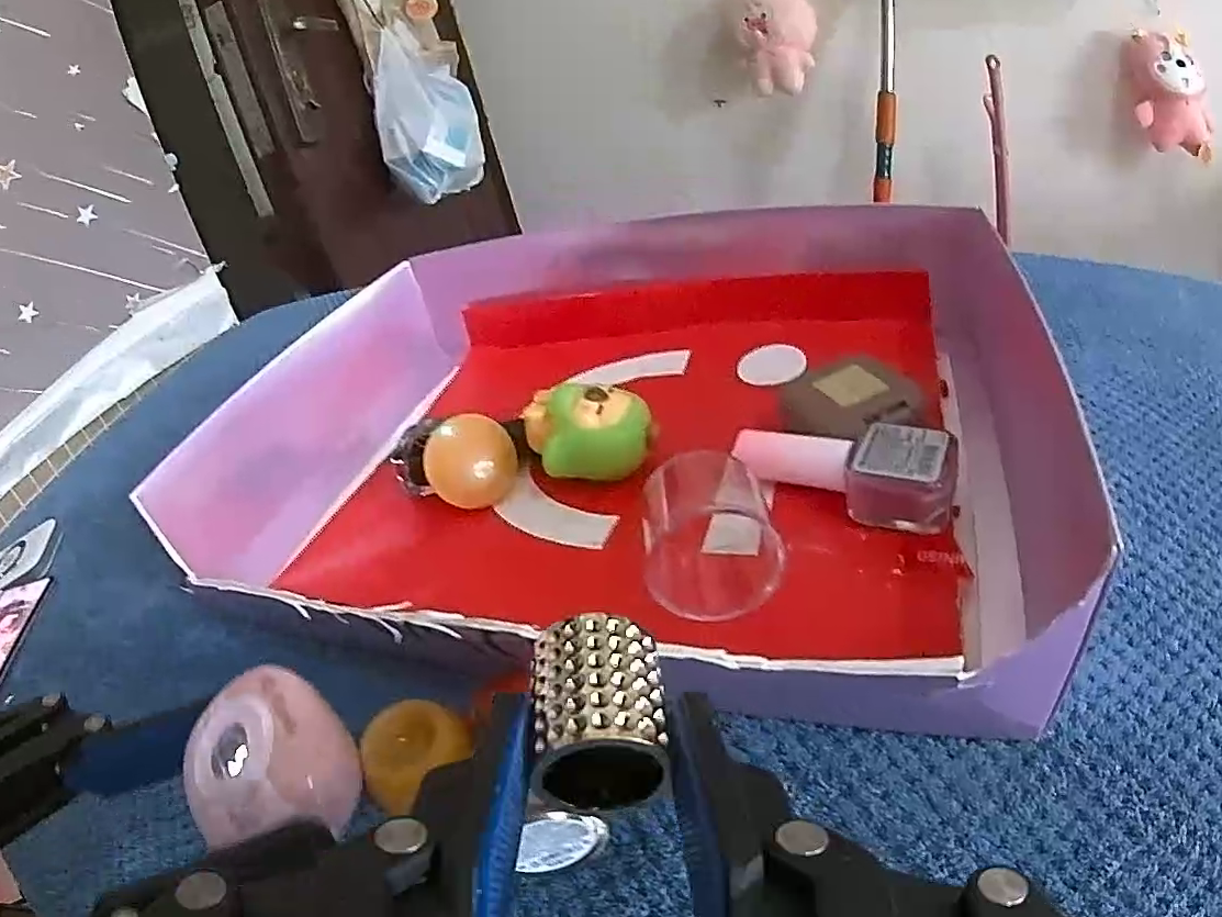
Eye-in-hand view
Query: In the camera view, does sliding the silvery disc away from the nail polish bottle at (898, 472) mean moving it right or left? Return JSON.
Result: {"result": "left"}
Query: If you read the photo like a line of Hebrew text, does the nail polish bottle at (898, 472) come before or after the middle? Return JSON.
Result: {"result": "before"}
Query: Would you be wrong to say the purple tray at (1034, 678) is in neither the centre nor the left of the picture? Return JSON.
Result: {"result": "no"}
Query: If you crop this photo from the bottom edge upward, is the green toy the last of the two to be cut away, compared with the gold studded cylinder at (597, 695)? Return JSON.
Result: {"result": "yes"}
